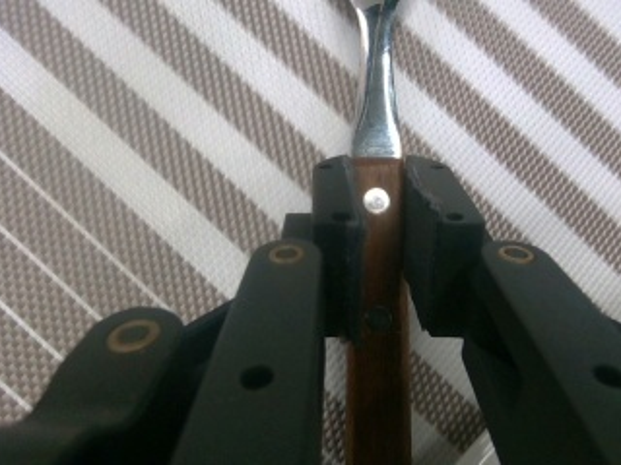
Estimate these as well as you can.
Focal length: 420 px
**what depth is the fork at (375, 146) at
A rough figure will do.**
About 102 mm.

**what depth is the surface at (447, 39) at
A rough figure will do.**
About 120 mm.

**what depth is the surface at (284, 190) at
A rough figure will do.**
About 113 mm.

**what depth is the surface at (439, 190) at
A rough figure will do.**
About 88 mm.

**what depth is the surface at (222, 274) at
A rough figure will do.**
About 109 mm.

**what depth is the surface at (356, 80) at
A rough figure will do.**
About 116 mm.

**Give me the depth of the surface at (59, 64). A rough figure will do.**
The surface at (59, 64) sits about 115 mm away.

